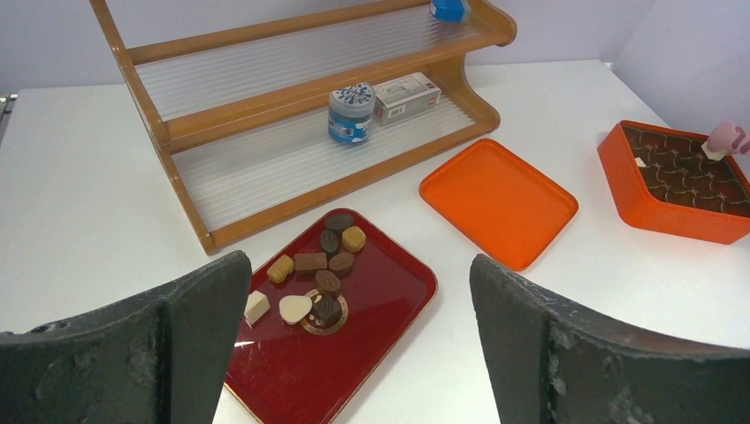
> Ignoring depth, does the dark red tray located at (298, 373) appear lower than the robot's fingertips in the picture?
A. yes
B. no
A. yes
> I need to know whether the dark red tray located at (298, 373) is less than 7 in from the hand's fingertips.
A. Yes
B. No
B. No
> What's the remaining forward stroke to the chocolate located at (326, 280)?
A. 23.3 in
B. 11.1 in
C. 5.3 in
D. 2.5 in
C. 5.3 in
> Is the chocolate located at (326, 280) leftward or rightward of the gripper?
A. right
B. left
B. left
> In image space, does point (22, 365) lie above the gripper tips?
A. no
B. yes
A. no
